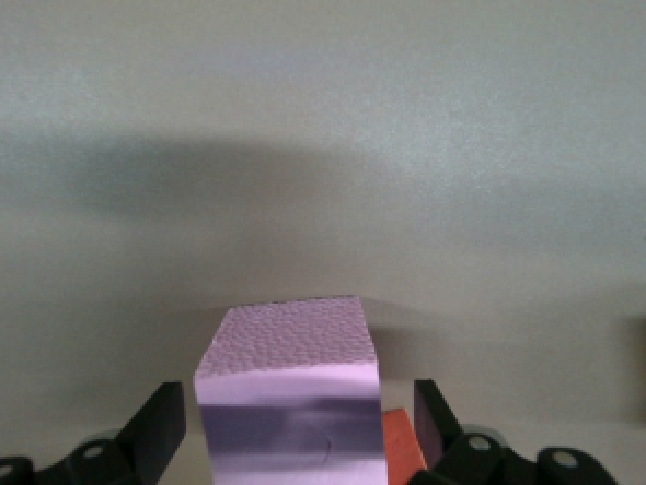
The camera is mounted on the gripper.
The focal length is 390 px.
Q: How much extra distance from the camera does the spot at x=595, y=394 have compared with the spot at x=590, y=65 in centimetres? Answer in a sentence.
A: The depth offset of the spot at x=595, y=394 relative to the spot at x=590, y=65 is 3.3 centimeters.
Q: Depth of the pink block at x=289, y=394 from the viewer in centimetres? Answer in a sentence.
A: Relative to the camera, the pink block at x=289, y=394 sits at a depth of 12.2 centimeters.
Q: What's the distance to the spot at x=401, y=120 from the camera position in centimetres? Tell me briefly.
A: The depth at the spot at x=401, y=120 is 16.5 centimeters.
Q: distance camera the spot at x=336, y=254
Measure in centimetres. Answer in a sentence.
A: From the viewpoint of this photo, the spot at x=336, y=254 is 17.7 centimeters away.
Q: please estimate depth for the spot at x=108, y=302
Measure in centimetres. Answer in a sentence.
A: The camera sees the spot at x=108, y=302 at a depth of 17.9 centimeters.
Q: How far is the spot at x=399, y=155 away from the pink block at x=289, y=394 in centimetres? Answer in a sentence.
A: Measured point to point, the spot at x=399, y=155 and the pink block at x=289, y=394 are 10.6 centimeters apart.
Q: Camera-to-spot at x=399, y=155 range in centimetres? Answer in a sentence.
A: The camera is separated from the spot at x=399, y=155 by 16.8 centimeters.
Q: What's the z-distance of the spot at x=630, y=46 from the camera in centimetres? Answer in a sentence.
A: The distance from the camera to the spot at x=630, y=46 is 16.1 centimeters.
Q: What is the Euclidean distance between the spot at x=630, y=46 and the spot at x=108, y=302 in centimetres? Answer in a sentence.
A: Taking depth into account, the spot at x=630, y=46 and the spot at x=108, y=302 are 25.2 centimeters apart.
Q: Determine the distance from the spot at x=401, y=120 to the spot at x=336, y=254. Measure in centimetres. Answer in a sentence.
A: The distance from the spot at x=401, y=120 to the spot at x=336, y=254 is 6.4 centimeters.
